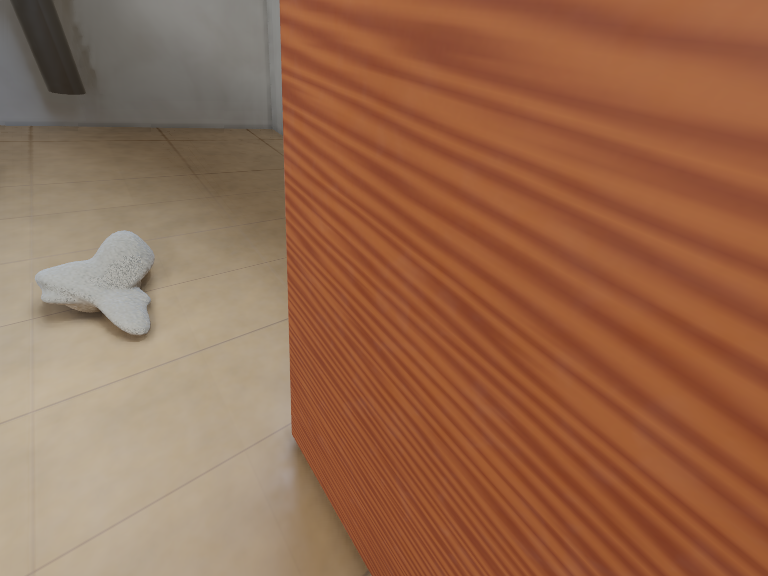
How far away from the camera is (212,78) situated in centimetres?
250.0

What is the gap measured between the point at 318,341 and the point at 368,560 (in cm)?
43.7

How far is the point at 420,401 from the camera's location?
28.2cm

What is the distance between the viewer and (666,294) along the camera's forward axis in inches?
4.93

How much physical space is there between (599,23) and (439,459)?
0.312 meters

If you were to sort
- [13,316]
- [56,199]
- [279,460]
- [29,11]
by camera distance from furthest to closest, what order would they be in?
1. [29,11]
2. [56,199]
3. [13,316]
4. [279,460]

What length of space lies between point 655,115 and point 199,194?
6.495ft

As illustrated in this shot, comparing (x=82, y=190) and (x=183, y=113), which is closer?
(x=82, y=190)

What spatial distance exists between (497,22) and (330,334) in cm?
33.4

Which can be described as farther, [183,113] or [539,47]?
[183,113]

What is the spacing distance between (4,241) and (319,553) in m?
1.551

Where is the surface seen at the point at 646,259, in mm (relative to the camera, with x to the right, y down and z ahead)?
(108, -12, 127)

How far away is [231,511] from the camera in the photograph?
630mm

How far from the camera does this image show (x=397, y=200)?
23.0cm

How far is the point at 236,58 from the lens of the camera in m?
2.525

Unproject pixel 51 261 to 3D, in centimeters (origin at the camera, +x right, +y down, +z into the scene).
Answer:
(-118.9, -9.5, 110.0)

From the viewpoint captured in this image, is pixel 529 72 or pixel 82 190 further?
pixel 82 190

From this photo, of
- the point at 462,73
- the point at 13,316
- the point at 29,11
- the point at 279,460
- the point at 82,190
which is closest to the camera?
the point at 462,73

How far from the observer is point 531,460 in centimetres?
20.3

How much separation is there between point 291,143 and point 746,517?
1.329 feet

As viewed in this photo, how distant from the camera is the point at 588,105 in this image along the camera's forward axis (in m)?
0.127

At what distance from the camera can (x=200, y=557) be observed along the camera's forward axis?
0.570 m

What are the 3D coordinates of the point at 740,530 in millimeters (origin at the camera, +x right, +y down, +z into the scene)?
(149, 102, 129)
